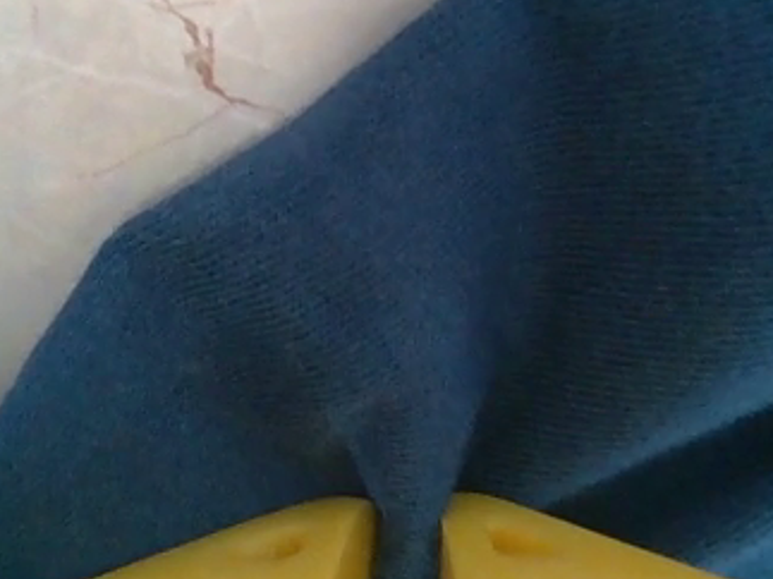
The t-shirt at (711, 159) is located 4.9 centimeters from the end effector's fingertips.
